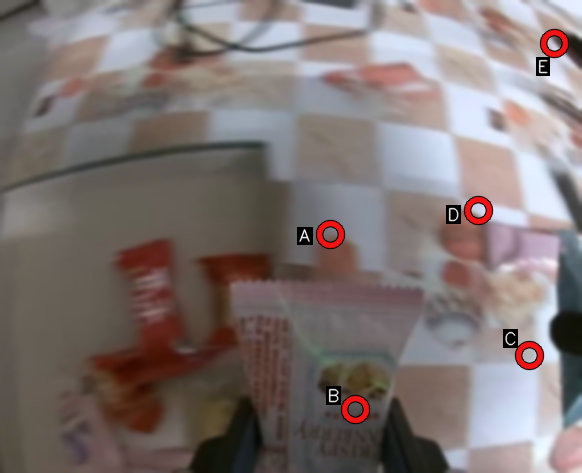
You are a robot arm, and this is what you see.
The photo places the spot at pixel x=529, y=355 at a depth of 214 millimetres.
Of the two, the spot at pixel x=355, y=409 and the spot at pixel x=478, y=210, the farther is the spot at pixel x=478, y=210.
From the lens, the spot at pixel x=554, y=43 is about 356 millimetres away.
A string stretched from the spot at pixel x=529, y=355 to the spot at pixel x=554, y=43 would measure 426 millimetres.
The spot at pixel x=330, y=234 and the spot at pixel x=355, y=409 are 155 millimetres apart.
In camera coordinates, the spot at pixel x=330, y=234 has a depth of 237 millimetres.
